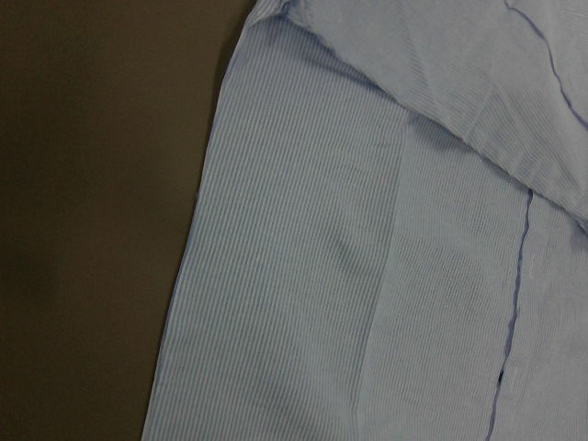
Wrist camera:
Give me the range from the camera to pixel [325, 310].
27.0 centimeters.
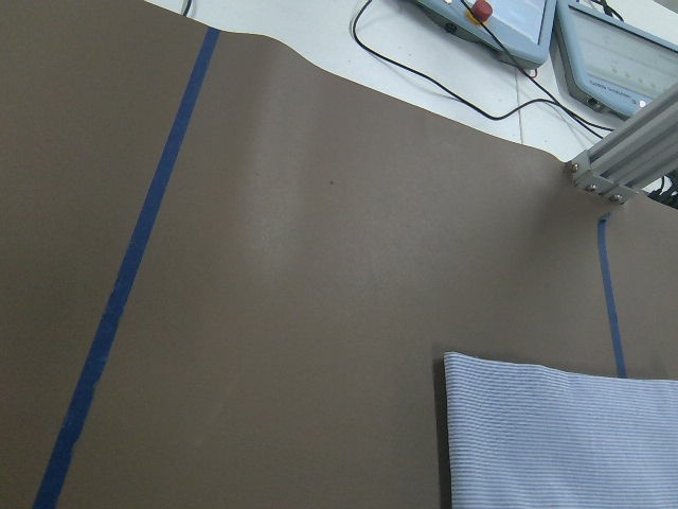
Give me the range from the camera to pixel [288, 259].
34.6 centimeters.
